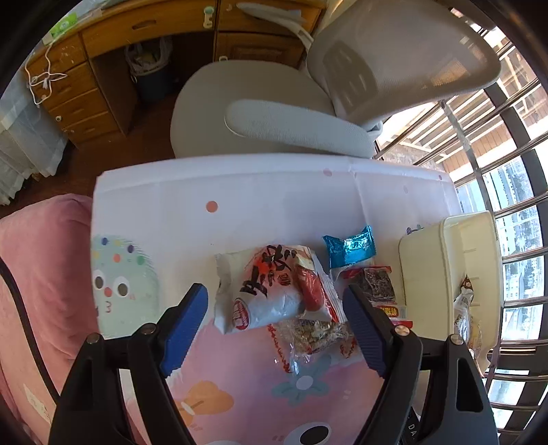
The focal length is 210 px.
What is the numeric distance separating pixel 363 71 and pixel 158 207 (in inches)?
20.19

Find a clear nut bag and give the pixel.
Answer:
[315, 335]

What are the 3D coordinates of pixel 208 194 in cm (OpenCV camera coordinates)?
(-6.9, -4.0, 21.6)

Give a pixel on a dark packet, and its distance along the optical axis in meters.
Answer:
(377, 284), 0.210 meters

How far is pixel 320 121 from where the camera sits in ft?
0.82

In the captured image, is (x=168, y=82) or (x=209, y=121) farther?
(x=168, y=82)

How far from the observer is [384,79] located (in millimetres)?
306

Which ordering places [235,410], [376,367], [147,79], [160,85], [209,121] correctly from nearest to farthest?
[376,367] → [235,410] → [209,121] → [147,79] → [160,85]

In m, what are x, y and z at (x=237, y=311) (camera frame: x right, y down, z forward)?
(-0.024, 0.055, 0.138)

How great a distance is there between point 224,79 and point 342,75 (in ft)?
1.10

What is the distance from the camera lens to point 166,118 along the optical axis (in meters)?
0.91

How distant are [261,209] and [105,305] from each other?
207mm

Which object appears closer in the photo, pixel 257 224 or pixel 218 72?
pixel 257 224

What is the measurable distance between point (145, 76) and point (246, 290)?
1214 mm

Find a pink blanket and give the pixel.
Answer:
[34,274]

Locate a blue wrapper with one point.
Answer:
(351, 246)

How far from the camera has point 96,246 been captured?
0.17 m

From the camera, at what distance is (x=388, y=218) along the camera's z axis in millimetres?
265

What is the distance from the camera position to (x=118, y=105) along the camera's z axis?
0.68 meters

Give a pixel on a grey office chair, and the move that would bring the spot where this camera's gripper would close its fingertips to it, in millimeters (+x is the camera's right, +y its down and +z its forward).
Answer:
[274,96], offset (6, -420, 379)

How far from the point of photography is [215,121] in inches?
17.80

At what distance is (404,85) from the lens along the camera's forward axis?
0.26 metres

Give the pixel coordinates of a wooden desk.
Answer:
[103, 51]
